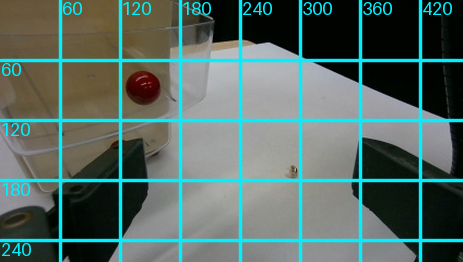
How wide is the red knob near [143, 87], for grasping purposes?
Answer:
The red knob near [143, 87]: about 16 mm.
